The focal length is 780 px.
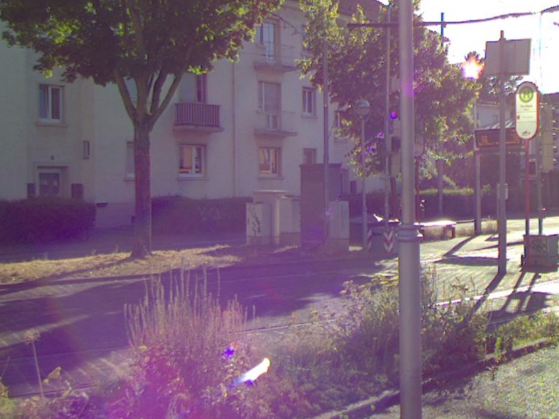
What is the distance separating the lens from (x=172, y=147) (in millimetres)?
31278

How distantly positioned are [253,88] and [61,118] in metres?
9.25

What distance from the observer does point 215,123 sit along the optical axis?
32.1 metres

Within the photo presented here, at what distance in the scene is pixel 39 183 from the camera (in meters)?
28.1

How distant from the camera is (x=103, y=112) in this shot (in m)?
28.9

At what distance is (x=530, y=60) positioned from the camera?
14342 millimetres

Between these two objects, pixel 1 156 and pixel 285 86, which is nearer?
pixel 1 156

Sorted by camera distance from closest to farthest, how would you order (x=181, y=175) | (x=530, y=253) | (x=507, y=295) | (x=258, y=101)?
1. (x=507, y=295)
2. (x=530, y=253)
3. (x=181, y=175)
4. (x=258, y=101)

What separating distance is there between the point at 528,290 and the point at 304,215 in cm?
831

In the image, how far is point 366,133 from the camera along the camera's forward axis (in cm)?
2205

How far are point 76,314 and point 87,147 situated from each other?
19821 mm

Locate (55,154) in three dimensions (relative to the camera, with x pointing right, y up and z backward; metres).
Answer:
(-7.88, 1.88, -28.21)

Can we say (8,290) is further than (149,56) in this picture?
No

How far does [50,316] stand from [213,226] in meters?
17.9

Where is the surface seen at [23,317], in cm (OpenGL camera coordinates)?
(-309, -127, -982)

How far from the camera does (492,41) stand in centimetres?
1475

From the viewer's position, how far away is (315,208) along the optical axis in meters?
19.1

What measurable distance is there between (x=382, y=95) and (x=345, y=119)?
11.2 feet

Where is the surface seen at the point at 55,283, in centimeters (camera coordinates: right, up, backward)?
(-371, -118, -1337)

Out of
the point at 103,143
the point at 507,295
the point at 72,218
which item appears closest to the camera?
the point at 507,295

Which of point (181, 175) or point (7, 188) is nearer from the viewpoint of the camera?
point (7, 188)

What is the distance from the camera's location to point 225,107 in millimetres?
33338

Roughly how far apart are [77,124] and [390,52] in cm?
1249
